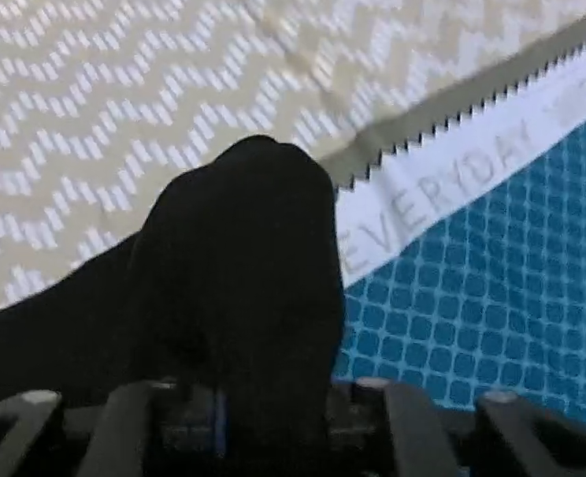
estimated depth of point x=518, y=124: 30.1 cm.
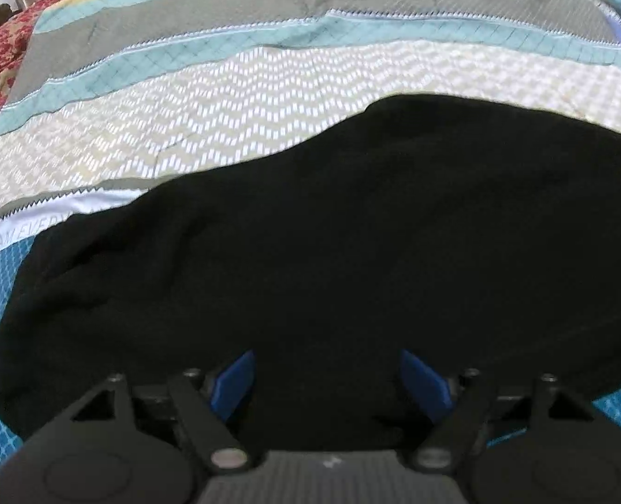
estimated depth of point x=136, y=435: 6.1 cm.
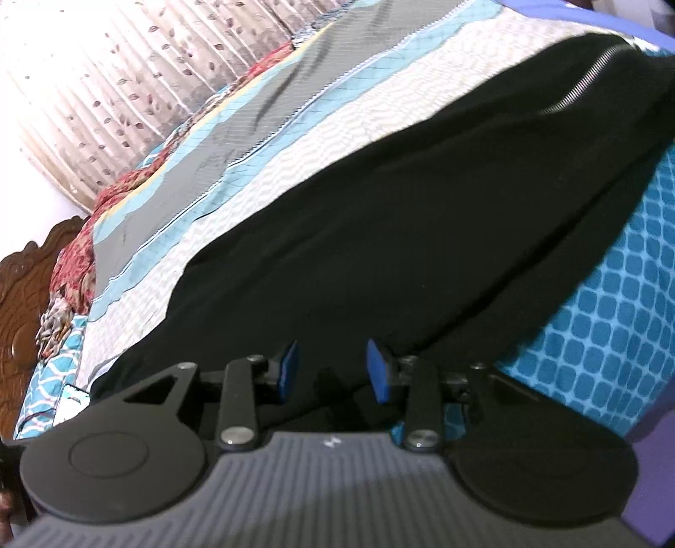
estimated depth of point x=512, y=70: 17.4 cm.
